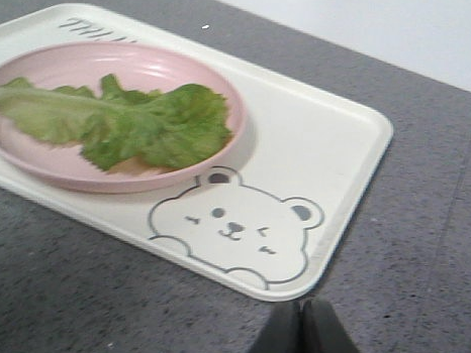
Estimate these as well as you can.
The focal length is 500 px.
Question: gripper aperture needed for the bear drawing at pixel <227, 224>?
Answer: 10.6cm

Question: Can you measure the bear drawing at pixel <227, 224> to the pink plate at pixel <145, 68>?
Answer: 20.3cm

